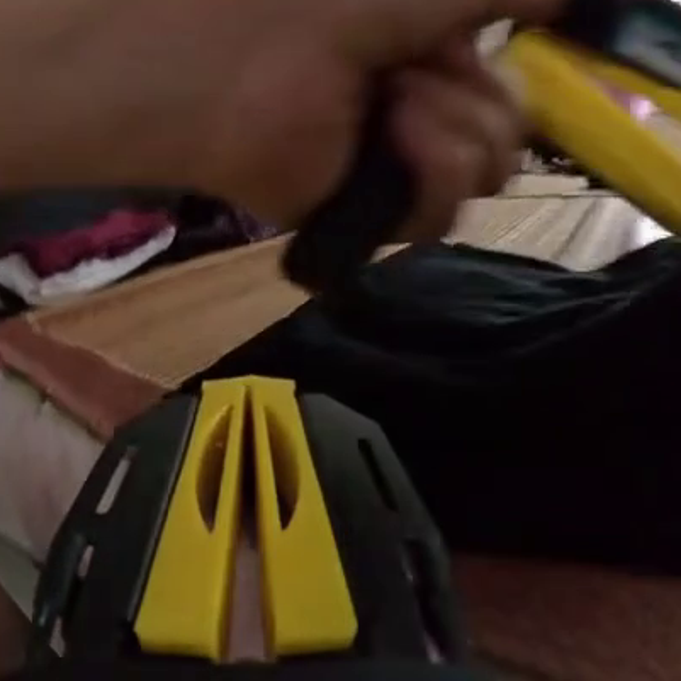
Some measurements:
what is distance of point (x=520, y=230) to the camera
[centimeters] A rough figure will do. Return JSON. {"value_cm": 90}
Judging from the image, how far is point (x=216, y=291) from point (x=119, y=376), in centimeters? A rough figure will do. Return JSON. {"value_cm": 31}
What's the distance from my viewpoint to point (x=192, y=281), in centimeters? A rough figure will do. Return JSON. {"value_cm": 78}
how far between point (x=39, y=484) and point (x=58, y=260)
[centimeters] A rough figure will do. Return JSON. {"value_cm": 50}
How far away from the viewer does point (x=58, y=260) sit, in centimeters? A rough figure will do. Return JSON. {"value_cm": 71}
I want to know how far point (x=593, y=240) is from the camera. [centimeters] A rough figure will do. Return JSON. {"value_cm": 75}
